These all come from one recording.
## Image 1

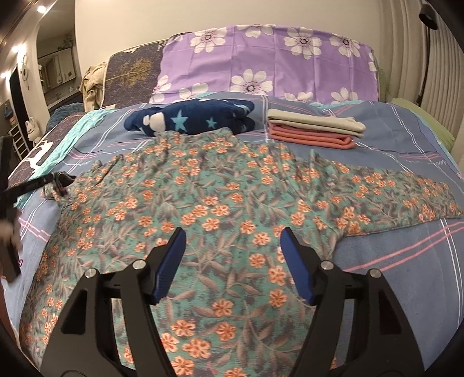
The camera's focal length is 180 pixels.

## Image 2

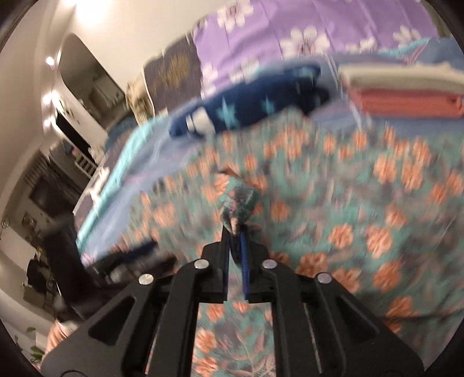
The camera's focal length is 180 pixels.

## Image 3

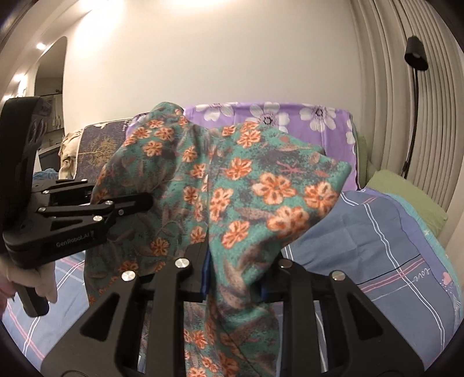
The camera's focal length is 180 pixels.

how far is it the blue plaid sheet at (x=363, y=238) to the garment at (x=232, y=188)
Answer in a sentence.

I'd say 53.0 cm.

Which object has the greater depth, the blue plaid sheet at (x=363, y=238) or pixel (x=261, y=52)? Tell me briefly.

Farther: pixel (x=261, y=52)

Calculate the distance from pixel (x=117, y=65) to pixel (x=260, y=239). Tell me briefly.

~157.8 cm

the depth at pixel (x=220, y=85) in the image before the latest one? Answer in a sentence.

The depth is 81.1 cm.

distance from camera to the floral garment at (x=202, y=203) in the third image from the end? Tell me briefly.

About 23.3 cm from the camera.

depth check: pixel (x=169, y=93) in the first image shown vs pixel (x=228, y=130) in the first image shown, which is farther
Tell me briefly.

Pixel (x=169, y=93) in the first image shown, by depth.

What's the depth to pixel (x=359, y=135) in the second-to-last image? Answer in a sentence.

I'd estimate 15.2 cm.

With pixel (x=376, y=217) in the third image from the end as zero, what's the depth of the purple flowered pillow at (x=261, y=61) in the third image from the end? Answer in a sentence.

It's 65.6 cm farther away.

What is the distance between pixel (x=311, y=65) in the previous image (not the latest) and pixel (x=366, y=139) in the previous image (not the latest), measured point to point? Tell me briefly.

roughly 25.0 cm

